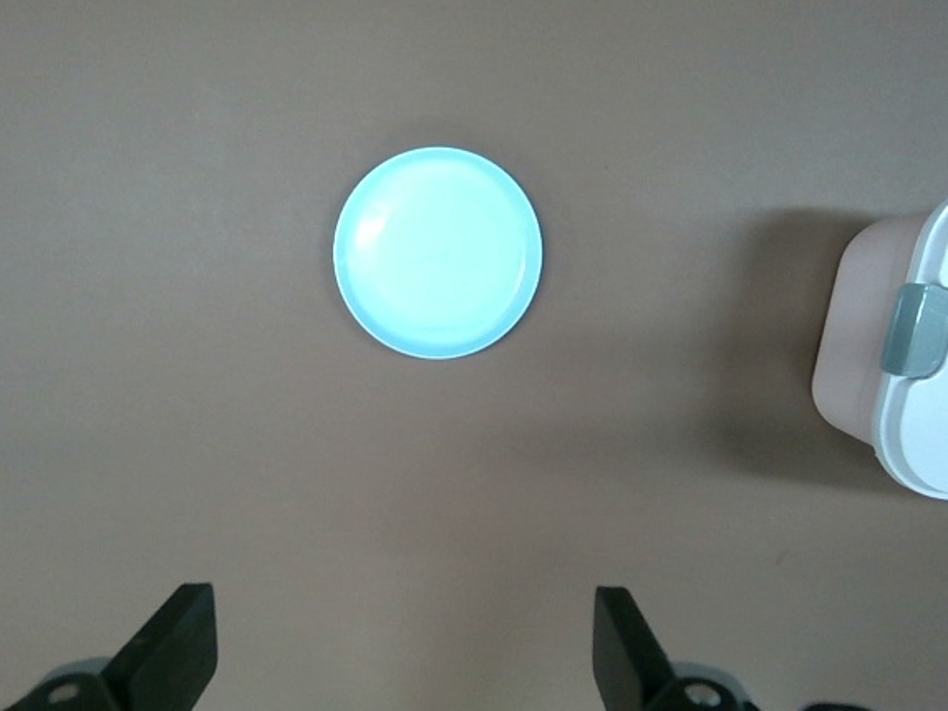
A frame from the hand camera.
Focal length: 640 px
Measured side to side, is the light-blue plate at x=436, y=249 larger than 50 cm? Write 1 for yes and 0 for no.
0
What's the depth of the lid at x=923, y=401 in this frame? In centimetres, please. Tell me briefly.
Around 45.6 cm.
